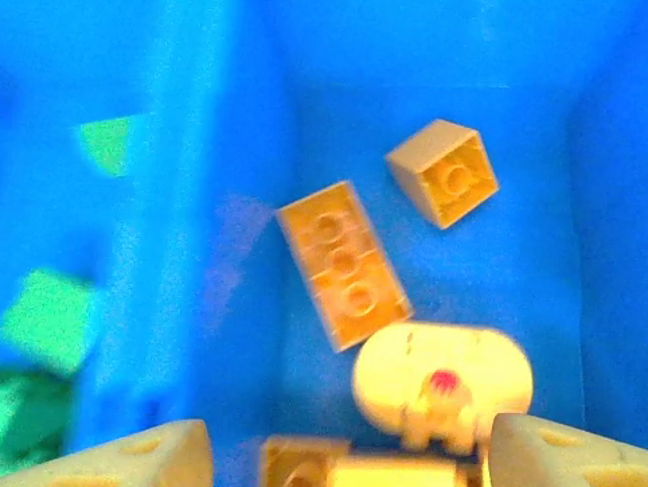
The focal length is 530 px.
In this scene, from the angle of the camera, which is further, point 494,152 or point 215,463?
point 494,152

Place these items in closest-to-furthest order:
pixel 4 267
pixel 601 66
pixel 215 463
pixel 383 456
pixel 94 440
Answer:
pixel 94 440 → pixel 215 463 → pixel 383 456 → pixel 601 66 → pixel 4 267

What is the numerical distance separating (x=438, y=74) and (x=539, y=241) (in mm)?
90

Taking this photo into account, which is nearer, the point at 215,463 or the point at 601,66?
the point at 215,463

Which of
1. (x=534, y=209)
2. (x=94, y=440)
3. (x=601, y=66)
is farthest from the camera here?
(x=534, y=209)

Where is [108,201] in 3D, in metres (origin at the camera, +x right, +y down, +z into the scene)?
(-0.104, -0.020, 0.257)

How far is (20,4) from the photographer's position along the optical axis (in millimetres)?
213

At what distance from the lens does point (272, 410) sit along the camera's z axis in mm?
209

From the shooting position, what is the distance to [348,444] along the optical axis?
0.20 m

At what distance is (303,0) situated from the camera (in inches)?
8.05

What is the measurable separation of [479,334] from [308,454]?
0.249 ft

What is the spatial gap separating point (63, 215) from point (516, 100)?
22.5cm

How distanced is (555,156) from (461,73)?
0.06 metres

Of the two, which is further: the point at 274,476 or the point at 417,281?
the point at 417,281

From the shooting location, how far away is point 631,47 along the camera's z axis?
7.11 inches

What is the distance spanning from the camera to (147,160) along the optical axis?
5.36 inches

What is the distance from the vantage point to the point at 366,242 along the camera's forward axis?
0.21 m

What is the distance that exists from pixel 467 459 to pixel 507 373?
0.03 meters

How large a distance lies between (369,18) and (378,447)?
0.17m

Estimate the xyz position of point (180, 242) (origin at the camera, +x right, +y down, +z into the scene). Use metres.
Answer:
(-0.035, 0.000, 0.129)

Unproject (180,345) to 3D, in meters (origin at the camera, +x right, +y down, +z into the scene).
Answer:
(-0.033, 0.023, 0.122)

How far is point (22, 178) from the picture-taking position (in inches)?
10.46

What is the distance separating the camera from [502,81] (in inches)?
9.62
